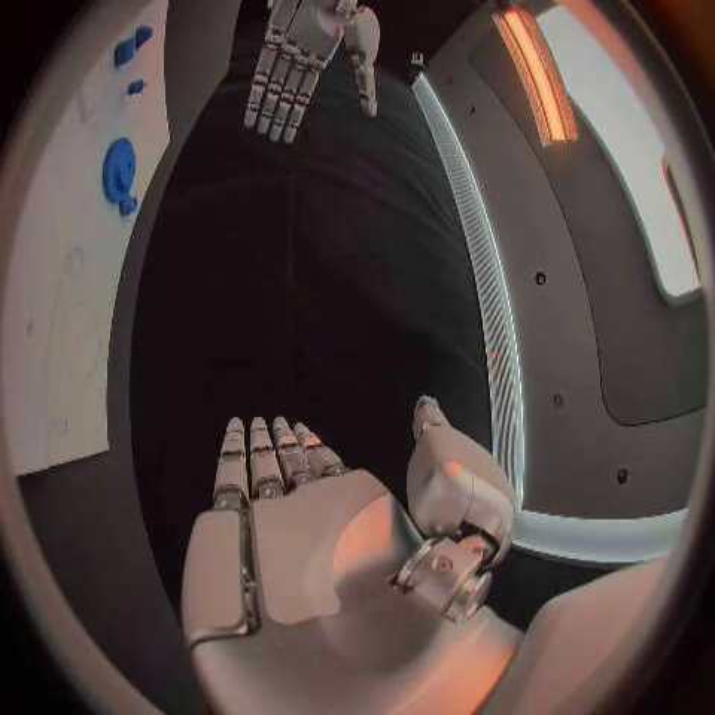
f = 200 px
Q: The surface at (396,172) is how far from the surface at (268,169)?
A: ~889 mm
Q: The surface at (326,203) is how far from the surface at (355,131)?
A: ~655 mm
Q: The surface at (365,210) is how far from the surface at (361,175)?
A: ~218 mm
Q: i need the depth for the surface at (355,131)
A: Maybe 978 mm.
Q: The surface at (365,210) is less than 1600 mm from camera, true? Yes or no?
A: Yes
